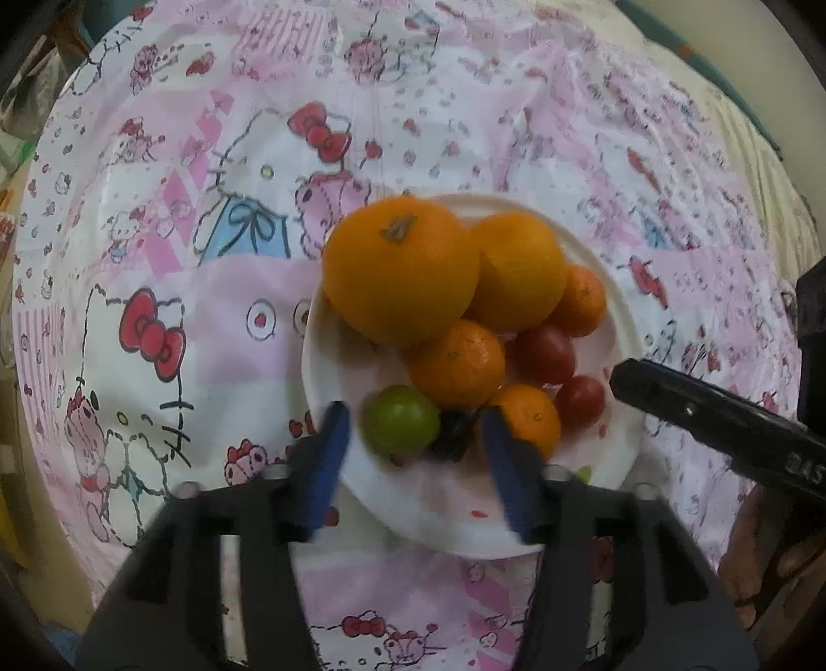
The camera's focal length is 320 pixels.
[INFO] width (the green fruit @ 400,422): 1.3 inches
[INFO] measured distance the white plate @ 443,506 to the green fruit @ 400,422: 1.9 inches
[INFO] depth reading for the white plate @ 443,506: 5.1 inches
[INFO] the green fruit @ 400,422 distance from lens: 4.9 inches
